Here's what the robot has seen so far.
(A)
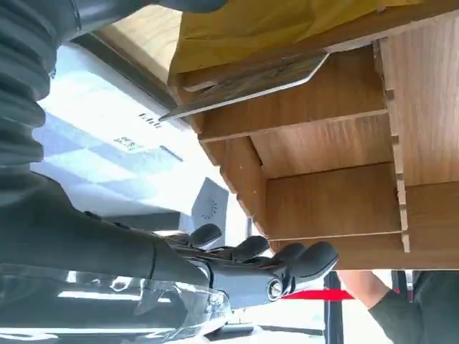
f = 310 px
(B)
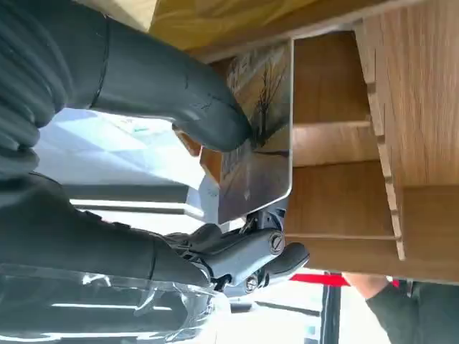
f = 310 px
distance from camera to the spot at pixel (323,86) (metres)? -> approx. 0.142 m
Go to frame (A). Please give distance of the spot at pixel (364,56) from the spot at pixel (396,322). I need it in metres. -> approx. 0.769 m
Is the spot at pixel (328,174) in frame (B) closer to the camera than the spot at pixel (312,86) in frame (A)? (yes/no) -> no
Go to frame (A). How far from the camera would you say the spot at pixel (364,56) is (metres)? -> approx. 0.147 m
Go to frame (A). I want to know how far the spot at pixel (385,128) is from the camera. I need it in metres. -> approx. 0.190 m
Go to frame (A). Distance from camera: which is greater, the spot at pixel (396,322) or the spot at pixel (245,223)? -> the spot at pixel (245,223)
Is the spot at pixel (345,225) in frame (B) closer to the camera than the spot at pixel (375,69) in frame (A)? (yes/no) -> no
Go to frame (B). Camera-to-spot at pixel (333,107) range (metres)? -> approx. 0.135 m
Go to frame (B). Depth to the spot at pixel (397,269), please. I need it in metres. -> approx. 0.197 m
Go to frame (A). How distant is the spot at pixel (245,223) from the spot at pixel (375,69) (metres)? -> approx. 1.402 m
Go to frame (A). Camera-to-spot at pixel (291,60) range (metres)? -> approx. 0.131 m
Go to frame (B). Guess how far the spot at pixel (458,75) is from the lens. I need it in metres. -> approx. 0.144 m
